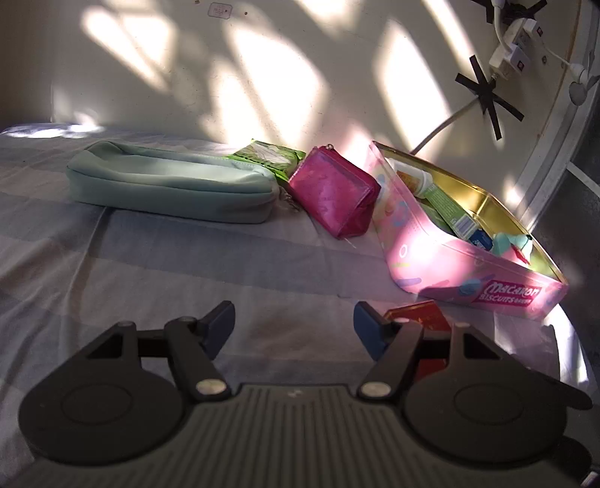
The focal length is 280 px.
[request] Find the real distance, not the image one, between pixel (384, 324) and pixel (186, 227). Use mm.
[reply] About 195 mm.
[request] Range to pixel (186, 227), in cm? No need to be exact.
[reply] About 24 cm.
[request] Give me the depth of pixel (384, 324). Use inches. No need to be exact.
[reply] About 4 in.
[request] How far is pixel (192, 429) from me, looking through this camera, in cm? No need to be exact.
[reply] About 5 cm.
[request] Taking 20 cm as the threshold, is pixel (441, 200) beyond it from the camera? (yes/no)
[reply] Yes.
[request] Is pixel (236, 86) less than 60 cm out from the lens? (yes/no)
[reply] Yes.
